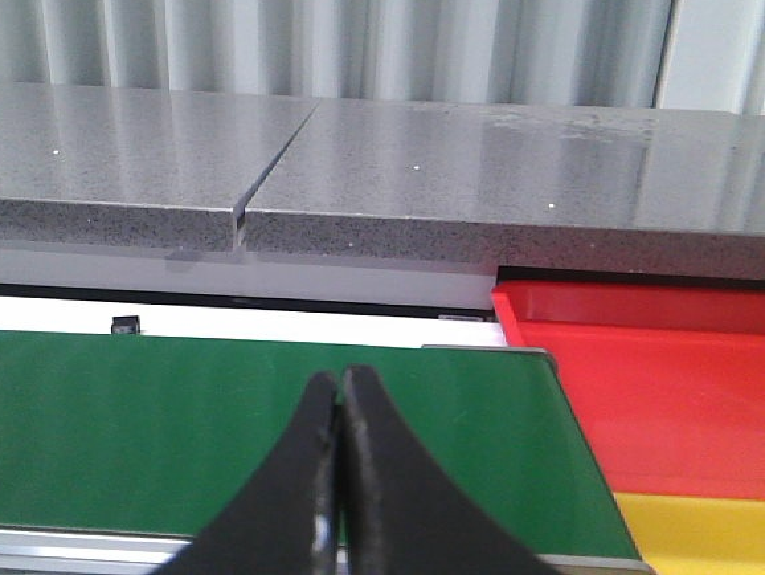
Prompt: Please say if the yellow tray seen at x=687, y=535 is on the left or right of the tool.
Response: Right for the yellow tray.

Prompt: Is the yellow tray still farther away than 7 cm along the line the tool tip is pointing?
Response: Yes.

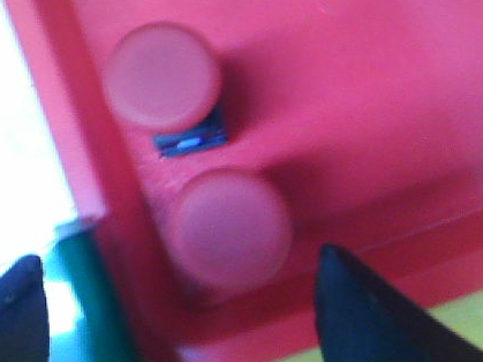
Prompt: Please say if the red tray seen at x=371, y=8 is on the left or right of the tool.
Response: Right for the red tray.

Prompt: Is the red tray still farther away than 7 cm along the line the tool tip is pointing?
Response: Yes.

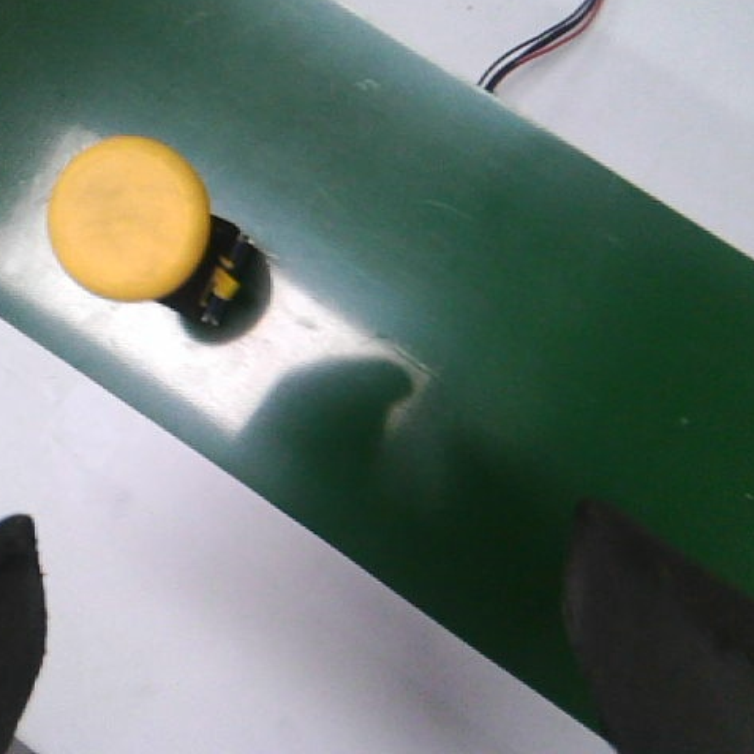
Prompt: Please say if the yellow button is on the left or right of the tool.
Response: Left for the yellow button.

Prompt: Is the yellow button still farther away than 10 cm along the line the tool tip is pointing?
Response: No.

